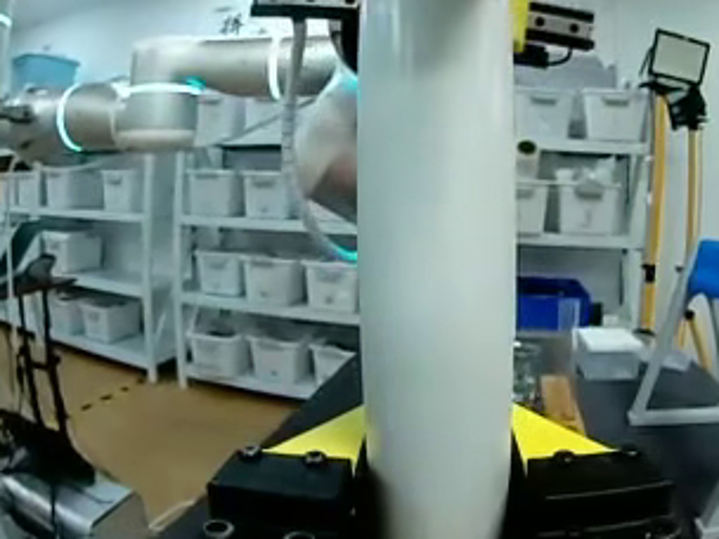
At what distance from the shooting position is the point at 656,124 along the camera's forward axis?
1.767 m

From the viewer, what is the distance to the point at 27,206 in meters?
3.059

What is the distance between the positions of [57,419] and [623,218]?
276.7 centimetres

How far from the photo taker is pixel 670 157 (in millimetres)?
2256

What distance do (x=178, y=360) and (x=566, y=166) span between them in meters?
2.297

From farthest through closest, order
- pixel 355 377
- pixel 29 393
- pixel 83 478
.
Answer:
1. pixel 29 393
2. pixel 83 478
3. pixel 355 377

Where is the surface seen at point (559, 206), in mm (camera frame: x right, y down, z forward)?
(862, -267, 2030)

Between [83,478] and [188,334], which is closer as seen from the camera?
[83,478]

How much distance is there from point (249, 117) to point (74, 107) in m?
1.777

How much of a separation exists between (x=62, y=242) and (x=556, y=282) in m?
3.065

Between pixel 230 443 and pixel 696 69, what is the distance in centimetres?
261.1

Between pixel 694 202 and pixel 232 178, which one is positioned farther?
pixel 232 178

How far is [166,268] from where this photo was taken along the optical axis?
3.011m

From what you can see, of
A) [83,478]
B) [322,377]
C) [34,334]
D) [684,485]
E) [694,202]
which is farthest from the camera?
[34,334]

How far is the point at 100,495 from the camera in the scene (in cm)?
103.9

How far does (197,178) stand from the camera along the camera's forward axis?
2535mm

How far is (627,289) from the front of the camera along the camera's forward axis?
235.8 cm

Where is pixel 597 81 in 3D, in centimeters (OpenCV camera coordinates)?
(126.7, -101.6, 234.3)

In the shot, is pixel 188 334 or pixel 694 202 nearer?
pixel 694 202

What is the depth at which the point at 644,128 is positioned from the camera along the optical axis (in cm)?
188.3

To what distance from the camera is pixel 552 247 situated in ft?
8.394

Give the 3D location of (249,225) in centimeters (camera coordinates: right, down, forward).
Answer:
(-55.2, -21.0, 244.8)

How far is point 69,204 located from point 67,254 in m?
0.322
